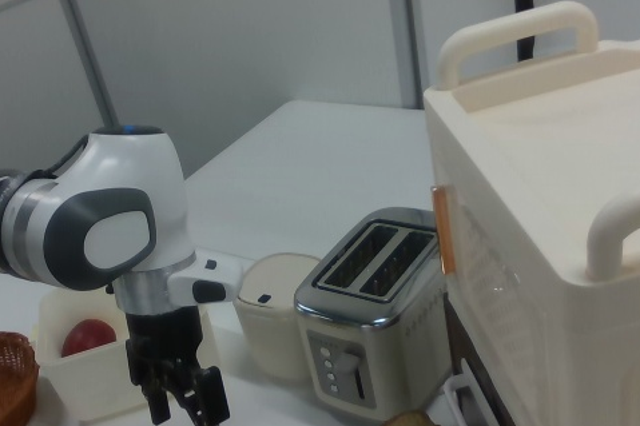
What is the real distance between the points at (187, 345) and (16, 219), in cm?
21.6
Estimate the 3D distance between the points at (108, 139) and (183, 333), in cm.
20.8
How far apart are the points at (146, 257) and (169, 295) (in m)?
0.05
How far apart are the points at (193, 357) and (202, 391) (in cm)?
4.1
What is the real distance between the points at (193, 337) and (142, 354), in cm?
5.4
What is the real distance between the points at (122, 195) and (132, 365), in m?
0.26
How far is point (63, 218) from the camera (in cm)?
67.8
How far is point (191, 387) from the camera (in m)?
0.84
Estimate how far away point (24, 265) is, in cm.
70.8
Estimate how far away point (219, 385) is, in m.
0.81
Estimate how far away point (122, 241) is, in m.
0.71
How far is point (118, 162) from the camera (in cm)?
72.3
